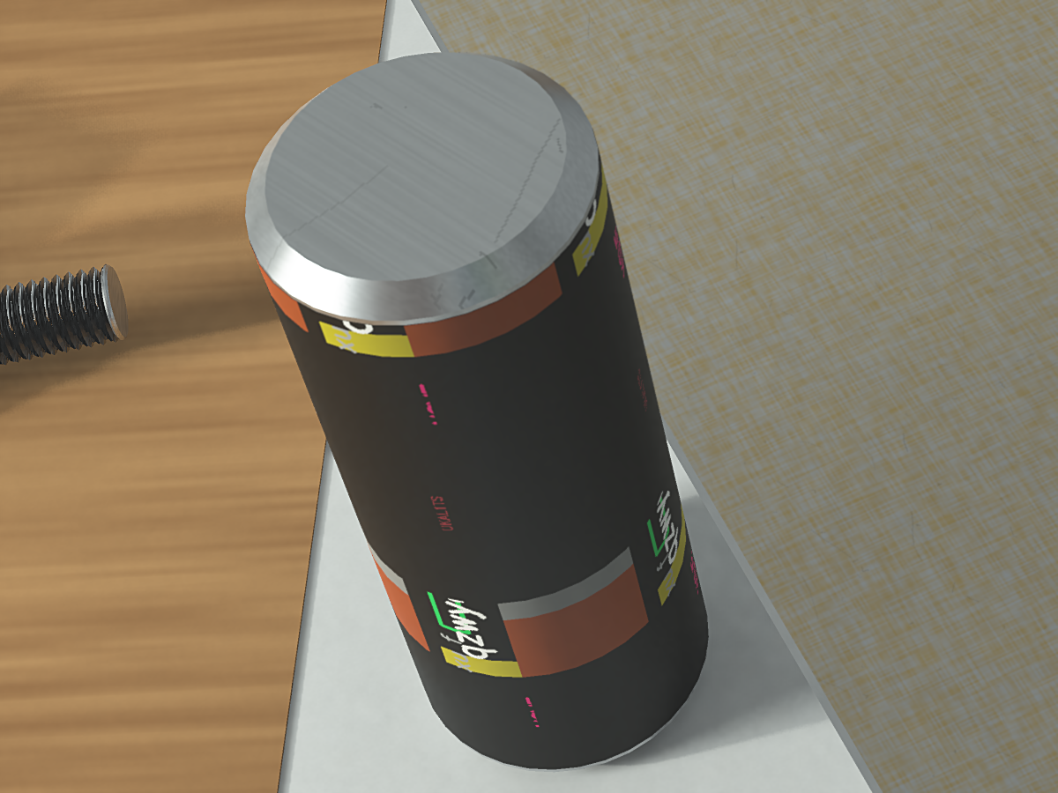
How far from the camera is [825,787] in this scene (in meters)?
0.48

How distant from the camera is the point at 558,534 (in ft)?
1.42

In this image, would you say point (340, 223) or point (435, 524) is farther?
point (435, 524)

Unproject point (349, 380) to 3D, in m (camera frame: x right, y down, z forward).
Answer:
(-0.026, -0.002, 0.406)

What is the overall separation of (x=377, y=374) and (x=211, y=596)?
139 mm

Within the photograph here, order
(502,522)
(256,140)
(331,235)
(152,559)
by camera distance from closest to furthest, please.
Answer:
1. (331,235)
2. (502,522)
3. (152,559)
4. (256,140)

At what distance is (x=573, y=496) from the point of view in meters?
0.43

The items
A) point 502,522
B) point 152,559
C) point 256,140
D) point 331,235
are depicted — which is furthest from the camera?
point 256,140

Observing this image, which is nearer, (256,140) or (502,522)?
(502,522)

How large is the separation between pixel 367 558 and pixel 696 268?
4.262 ft

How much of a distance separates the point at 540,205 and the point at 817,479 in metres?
1.31

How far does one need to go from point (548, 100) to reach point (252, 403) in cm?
16.8

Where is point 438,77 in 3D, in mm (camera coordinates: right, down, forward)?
(-14, -48, 413)

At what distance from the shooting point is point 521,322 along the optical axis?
0.40 metres

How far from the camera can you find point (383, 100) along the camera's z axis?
16.23 inches

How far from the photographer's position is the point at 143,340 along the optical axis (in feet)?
1.88

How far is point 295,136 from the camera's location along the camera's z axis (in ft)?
1.35

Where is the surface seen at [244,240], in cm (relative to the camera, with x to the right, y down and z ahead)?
(-6.0, -3.3, 58.5)

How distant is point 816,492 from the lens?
1.69 meters

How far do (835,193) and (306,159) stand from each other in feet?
4.75

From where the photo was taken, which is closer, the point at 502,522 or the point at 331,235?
the point at 331,235

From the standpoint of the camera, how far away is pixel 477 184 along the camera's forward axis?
398 millimetres

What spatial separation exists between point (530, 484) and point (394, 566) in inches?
1.51
